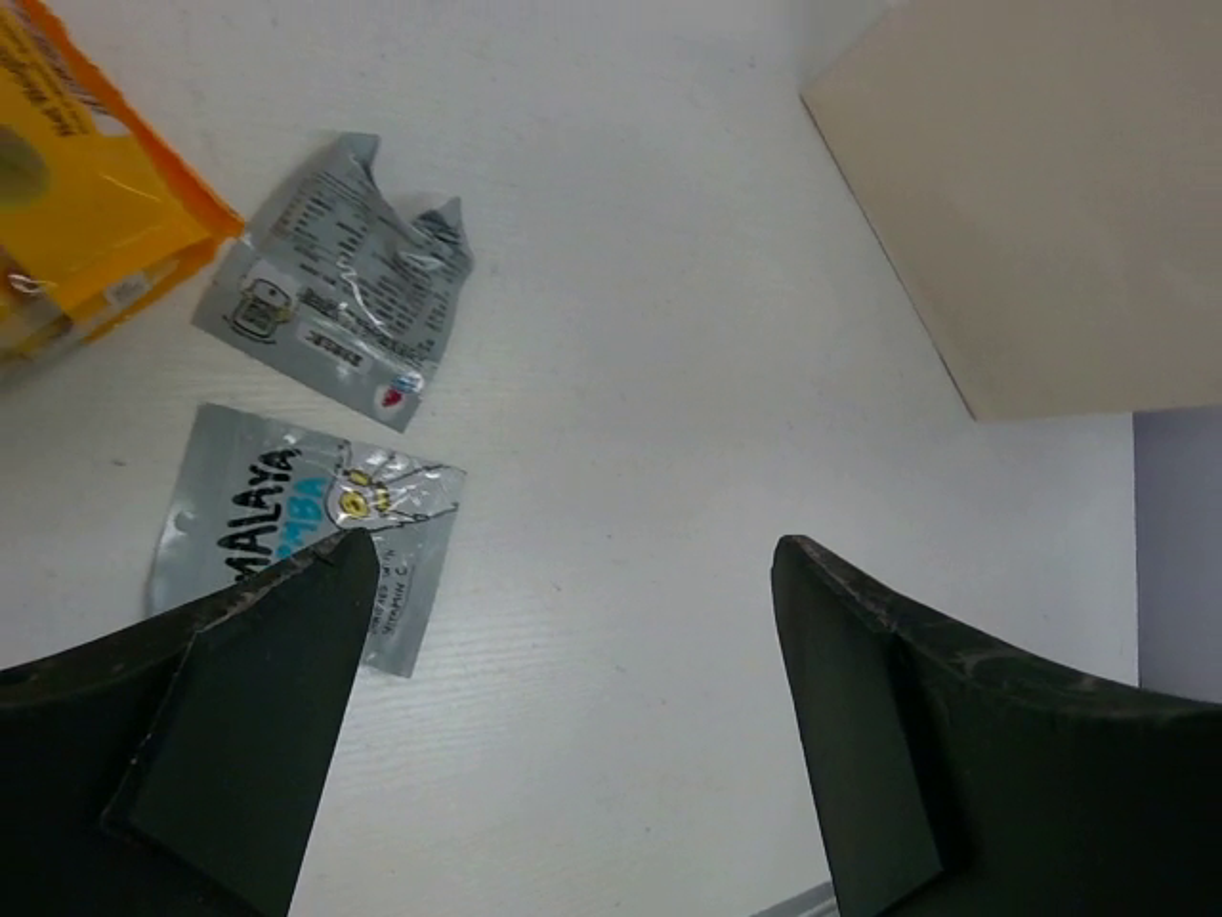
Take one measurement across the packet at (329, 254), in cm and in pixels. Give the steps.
Physical size ~ 8.5 cm
Endpoints: (256, 216), (453, 320)
Size in pixels = sqrt((453 - 256)**2 + (320 - 216)**2) = 223 px
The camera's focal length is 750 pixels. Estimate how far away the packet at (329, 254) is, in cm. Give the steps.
Depth = focal length * physical size / size in pixels = 750 * 8.5 / 223 = 28.6 cm
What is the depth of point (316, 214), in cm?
29.1
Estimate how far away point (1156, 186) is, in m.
0.351
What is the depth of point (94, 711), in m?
0.069
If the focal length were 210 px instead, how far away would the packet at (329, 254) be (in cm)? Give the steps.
Depth = focal length * physical size / size in pixels = 210 * 8.5 / 223 = 8.0 cm
